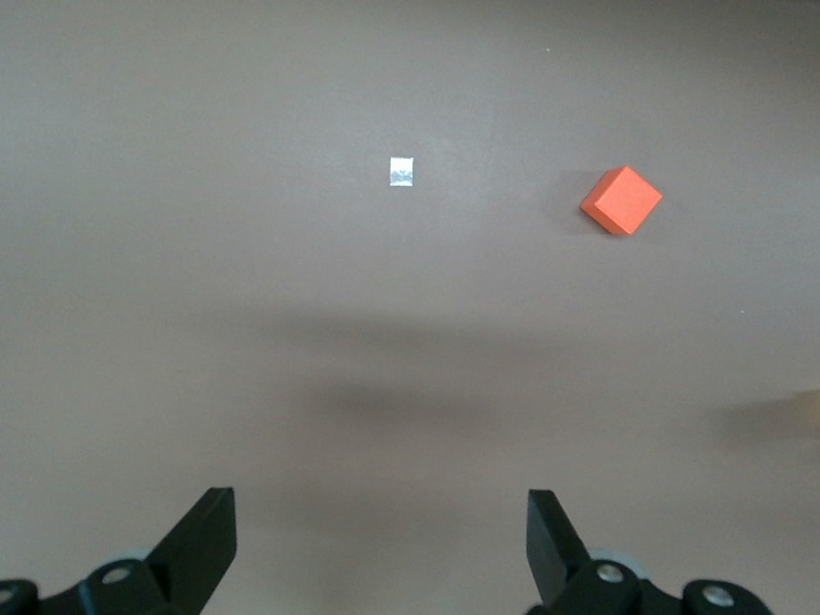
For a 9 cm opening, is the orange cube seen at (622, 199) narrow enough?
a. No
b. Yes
b. Yes
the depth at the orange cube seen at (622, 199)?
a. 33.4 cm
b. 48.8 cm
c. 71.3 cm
b. 48.8 cm
